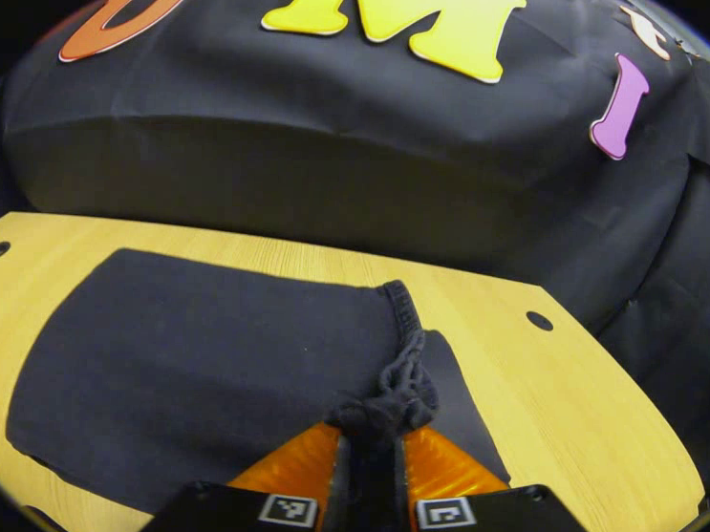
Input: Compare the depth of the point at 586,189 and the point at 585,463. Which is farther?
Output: The point at 586,189.
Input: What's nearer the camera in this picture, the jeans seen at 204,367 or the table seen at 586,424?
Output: The jeans.
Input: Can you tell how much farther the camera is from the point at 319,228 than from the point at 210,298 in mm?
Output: 174 mm.
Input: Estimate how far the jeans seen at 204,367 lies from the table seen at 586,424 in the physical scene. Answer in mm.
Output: 389 mm.
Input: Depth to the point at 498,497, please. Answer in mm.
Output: 57 mm.
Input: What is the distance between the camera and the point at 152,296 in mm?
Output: 227 mm.
